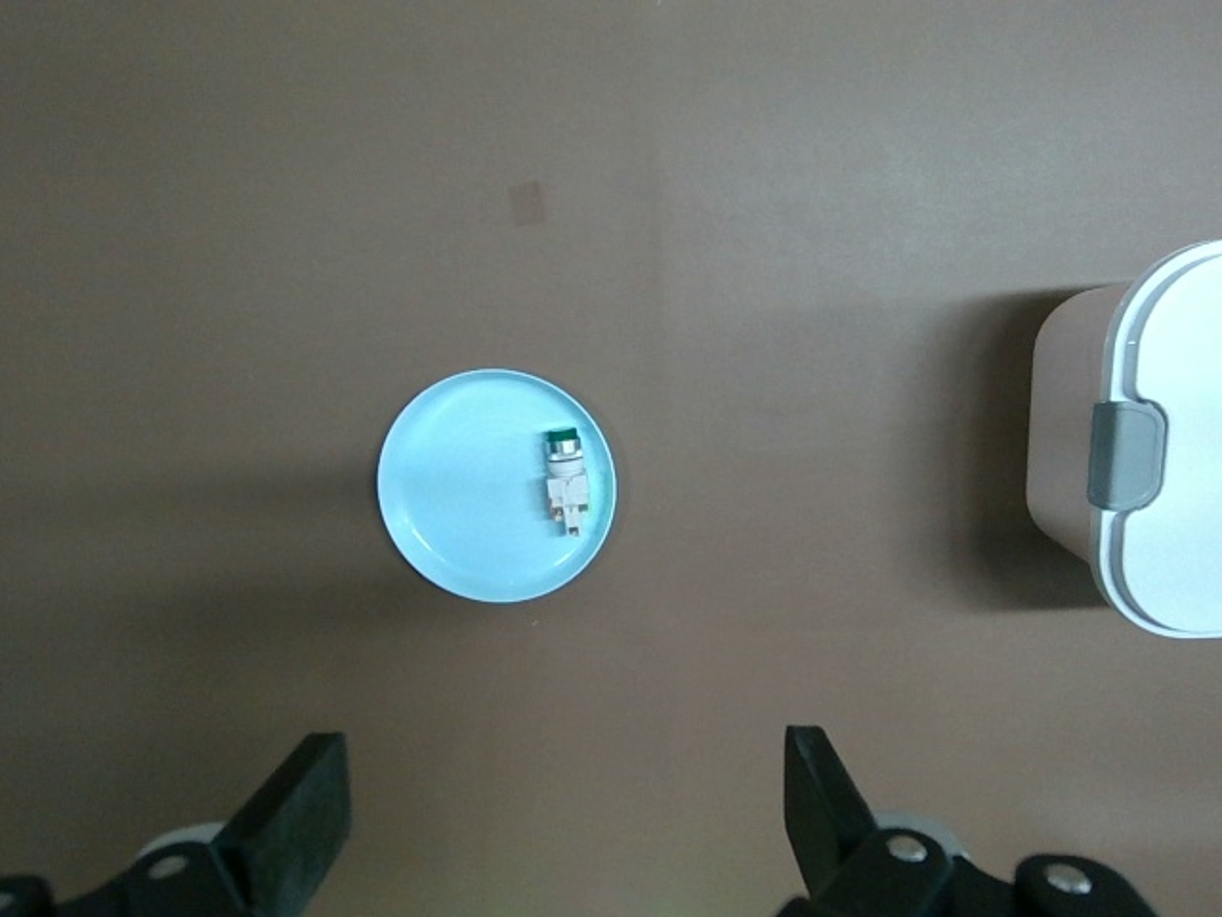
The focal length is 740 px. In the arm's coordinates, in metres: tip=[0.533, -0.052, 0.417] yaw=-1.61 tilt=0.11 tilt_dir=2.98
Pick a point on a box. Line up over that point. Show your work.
Box: pixel (1165, 480)
Spot straight below the gripper: (611, 440)
Offset right in the image ≈ 0.326 m
Offset up in the image ≈ -0.004 m
Image right, in the arm's axes = (cos(yaw), sin(yaw)) = (cos(-1.61), sin(-1.61)) = (-0.039, -0.999)
Image up, in the arm's axes = (-sin(yaw), cos(yaw)) = (0.999, -0.039)
Move = offset right · image right + offset up · image up = 0.326 · (-0.039, -0.999) + (-0.004) · (0.999, -0.039) = (-0.017, -0.326) m
New position = tip + move = (0.533, -0.052) + (-0.017, -0.326) = (0.516, -0.378) m
Length of the move = √((-0.017)² + (-0.326)²) = 0.326 m
Lined up already (within 0.02 m)? 0.326 ≥ 0.02, so no
